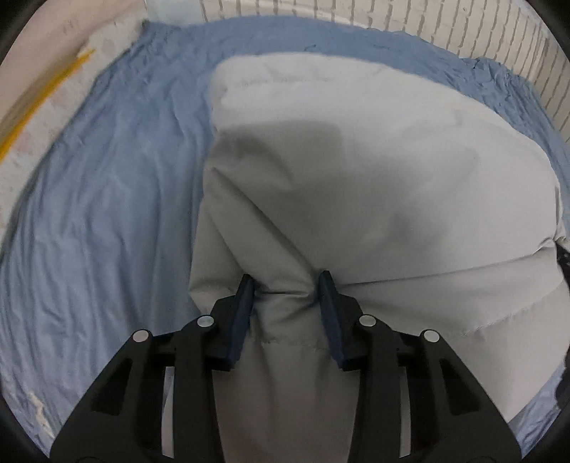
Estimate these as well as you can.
How far off is pixel column 273, row 292 from whoever took this picture? Roughly 9.8 cm.
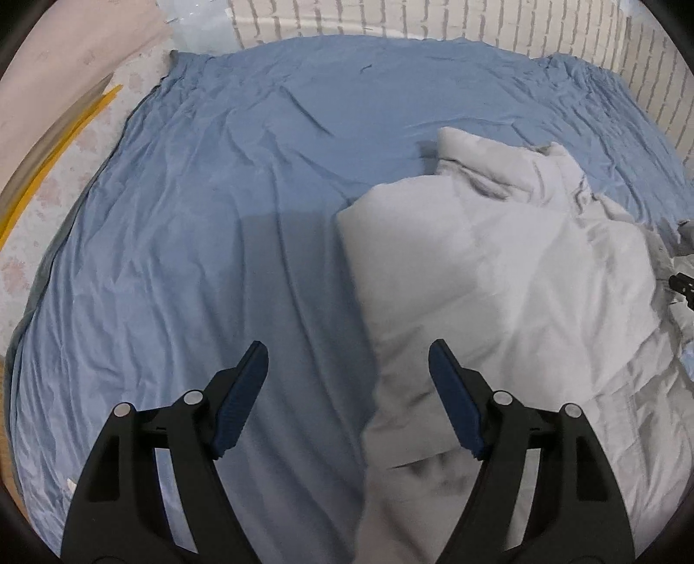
How far off is pixel column 363, row 428 from whoever took this picture? Roughly 17.3 cm.
